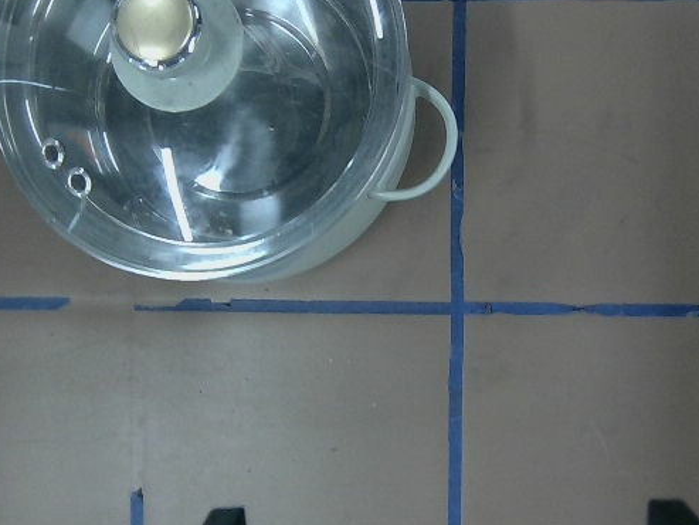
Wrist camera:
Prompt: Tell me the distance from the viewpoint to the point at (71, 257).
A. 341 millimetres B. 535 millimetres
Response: B

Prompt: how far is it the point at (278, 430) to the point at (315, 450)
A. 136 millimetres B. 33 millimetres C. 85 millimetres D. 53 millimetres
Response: B

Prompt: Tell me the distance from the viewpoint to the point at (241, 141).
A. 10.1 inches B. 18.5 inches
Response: B

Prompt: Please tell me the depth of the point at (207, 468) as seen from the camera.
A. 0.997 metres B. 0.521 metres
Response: B

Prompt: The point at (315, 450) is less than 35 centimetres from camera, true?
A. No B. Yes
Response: A

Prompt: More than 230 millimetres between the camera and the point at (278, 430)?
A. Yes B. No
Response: A

